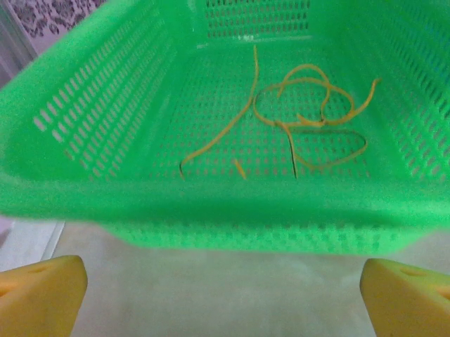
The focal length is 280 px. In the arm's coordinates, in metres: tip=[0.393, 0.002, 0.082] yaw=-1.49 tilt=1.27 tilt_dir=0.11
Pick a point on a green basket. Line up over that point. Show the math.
Green basket: pixel (211, 203)
Spot straight below the gripper: (234, 334)
Offset right in the picture ≈ -0.001 m
Offset up in the picture ≈ 0.008 m
Picture right, in the arm's axes = (cos(yaw), sin(yaw)) = (cos(-1.49), sin(-1.49)) = (0.081, -0.997)
Picture up, in the arm's axes = (-sin(yaw), cos(yaw)) = (0.997, 0.081)
Move = offset right × picture right + offset up × picture up = -0.001 × (0.081, -0.997) + 0.008 × (0.997, 0.081) = (0.008, 0.002) m
Goal = tip + move = (0.393, 0.002) + (0.008, 0.002) = (0.401, 0.004) m
Length of the move = √(0.008² + 0.002²) = 0.008 m
Lined up to begin with (within 0.02 m)? 0.008 < 0.02, so yes
